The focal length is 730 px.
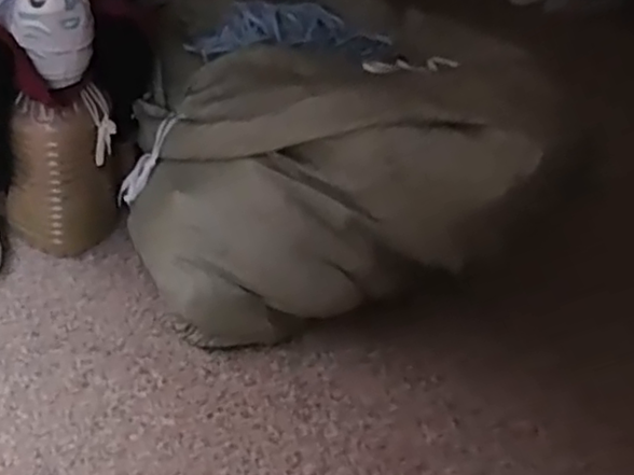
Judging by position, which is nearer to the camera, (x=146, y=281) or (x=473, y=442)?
(x=473, y=442)

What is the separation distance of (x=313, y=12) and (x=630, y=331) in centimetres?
75.1

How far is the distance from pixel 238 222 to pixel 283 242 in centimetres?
7.5

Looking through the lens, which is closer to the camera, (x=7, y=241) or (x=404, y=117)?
(x=404, y=117)

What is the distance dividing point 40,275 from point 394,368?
641 mm

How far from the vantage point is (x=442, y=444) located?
3.786ft

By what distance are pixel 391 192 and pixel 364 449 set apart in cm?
38.1

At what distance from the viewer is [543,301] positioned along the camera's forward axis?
1.34 m

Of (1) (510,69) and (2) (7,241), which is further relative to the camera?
(2) (7,241)

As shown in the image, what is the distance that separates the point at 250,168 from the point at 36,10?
40.3 centimetres

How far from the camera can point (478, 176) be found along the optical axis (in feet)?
3.36

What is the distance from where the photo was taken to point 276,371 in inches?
47.43

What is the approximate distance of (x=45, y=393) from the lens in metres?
1.09

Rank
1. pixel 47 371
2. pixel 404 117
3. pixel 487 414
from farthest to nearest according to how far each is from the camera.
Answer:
pixel 487 414, pixel 47 371, pixel 404 117

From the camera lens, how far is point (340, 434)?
1.14m

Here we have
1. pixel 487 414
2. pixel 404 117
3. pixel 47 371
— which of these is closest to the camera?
pixel 404 117

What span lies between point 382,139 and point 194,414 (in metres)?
0.49

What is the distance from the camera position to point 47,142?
1185 millimetres

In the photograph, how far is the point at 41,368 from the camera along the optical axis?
1.12 meters

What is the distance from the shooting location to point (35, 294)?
4.067ft

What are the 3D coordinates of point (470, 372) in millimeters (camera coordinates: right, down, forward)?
(237, 222, 1295)

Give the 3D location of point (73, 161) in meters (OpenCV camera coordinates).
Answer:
(-0.421, -0.134, 1.219)

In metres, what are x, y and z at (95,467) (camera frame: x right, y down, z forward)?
(-0.317, 0.334, 1.007)
